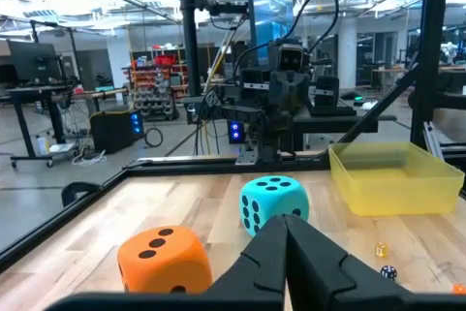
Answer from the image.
Is it wrong to say that the orange-red die at pixel <164, 265> sits right of the teal die at pixel <274, 196> from the camera's point of view? Return JSON.

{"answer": "yes"}

Under the rule 'ignore the teal die at pixel <274, 196> unless it is the nearer of it and the orange-red die at pixel <164, 265> to the lens', is the teal die at pixel <274, 196> ignored? Return JSON.

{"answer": "yes"}

If you widened the canvas to add room next to the orange-red die at pixel <164, 265> on the side away from the teal die at pixel <274, 196>, which edge would you extend, left or right? Return JSON.

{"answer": "left"}

In a y-up frame laid over the photo, is the y component of the offset vector from the orange-red die at pixel <164, 265> toward the teal die at pixel <274, 196> positive or negative? Return JSON.

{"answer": "positive"}

